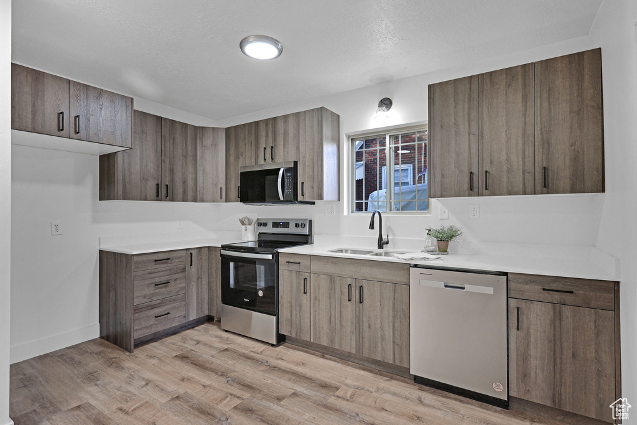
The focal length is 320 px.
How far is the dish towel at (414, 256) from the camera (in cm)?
239.8
